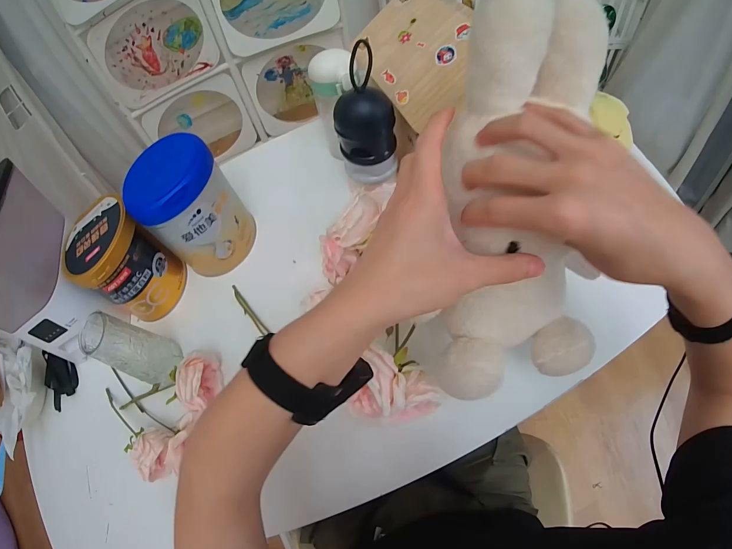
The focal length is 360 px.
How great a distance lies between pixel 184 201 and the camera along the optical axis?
0.370m

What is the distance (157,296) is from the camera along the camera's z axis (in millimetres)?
461

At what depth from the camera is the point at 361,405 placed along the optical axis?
1.144ft

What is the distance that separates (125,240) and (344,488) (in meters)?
0.397

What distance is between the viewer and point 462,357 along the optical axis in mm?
307

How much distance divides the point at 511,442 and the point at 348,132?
54.9 cm

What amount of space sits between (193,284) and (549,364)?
0.505 meters

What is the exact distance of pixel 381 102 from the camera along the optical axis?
0.398 meters

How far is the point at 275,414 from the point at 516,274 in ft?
0.598

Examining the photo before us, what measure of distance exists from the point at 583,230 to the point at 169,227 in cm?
41.6

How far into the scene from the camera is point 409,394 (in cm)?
35.2

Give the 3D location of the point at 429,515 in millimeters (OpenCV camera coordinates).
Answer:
(88, 348, 431)

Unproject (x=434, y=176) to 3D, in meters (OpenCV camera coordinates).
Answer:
(0.044, -0.065, 0.228)

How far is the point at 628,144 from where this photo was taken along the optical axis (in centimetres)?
37.6

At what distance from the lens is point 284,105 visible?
5.058 ft

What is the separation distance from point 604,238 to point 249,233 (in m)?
0.465

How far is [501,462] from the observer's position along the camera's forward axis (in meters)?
0.503

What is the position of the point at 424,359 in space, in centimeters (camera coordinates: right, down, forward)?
(6.6, 9.5, 39.4)
